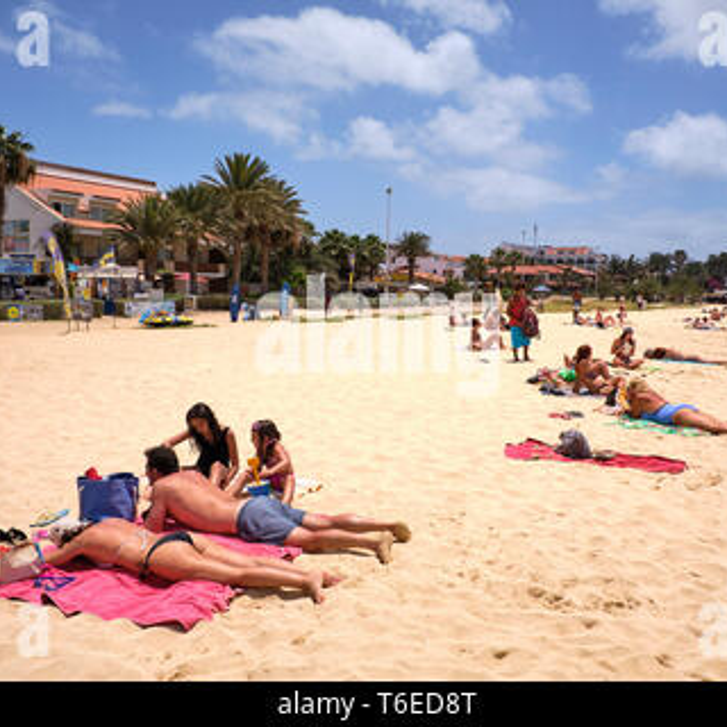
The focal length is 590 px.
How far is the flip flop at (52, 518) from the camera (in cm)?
425.4
